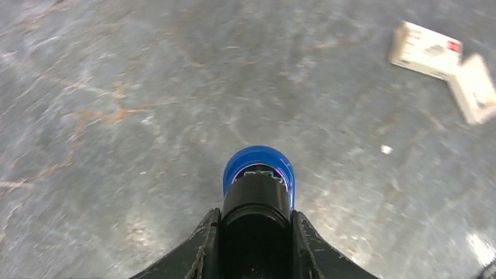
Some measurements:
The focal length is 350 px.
Is the width of the small staple box located at (x=427, y=52) above 2 inches? Return a boolean. False
how long the small staple box located at (x=427, y=52) in real life
Give it in inches. Number only. 2.3
